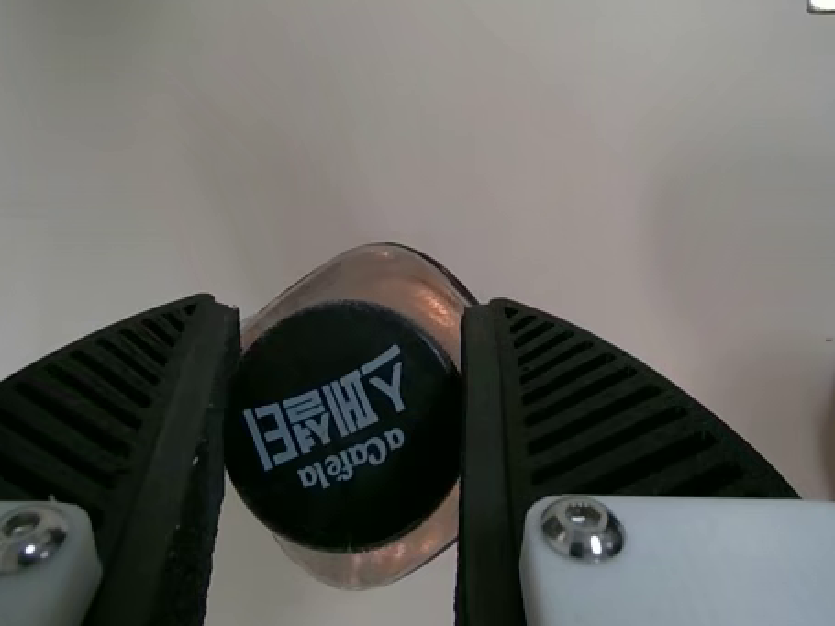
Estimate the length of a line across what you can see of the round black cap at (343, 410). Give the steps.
Actual size: about 3.8 cm
Endpoints: (343, 303), (343, 549)
Apparent size = 549 - 303 = 246 px
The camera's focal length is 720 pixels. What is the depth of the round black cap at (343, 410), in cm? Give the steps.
Depth = focal length * actual size / apparent size = 720 * 3.8 / 246 = 11.1 cm
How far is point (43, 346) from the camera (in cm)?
30.0
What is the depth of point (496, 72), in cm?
29.3
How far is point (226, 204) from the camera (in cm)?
30.0
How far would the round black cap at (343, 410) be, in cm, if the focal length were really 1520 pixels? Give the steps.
Depth = focal length * actual size / apparent size = 1520 * 3.8 / 246 = 23.5 cm
